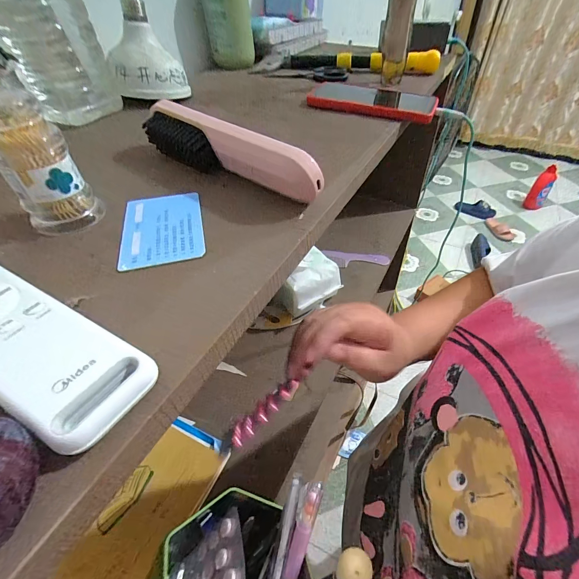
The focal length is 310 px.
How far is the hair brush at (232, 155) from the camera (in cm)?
26.1
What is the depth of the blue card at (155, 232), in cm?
22.6
